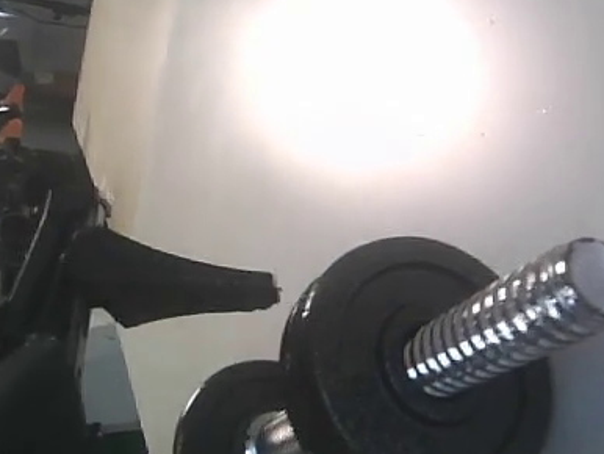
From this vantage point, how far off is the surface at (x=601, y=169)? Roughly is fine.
Roughly 0.24 meters from the viewpoint.
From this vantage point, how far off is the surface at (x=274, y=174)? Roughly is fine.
Roughly 0.51 meters from the viewpoint.
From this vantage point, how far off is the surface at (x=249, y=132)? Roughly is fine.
Roughly 0.57 meters from the viewpoint.
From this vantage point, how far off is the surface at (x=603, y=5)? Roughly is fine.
Roughly 0.25 meters from the viewpoint.
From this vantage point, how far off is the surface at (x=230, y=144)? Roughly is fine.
Roughly 0.61 meters from the viewpoint.
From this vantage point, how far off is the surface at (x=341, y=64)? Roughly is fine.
Roughly 0.44 meters from the viewpoint.
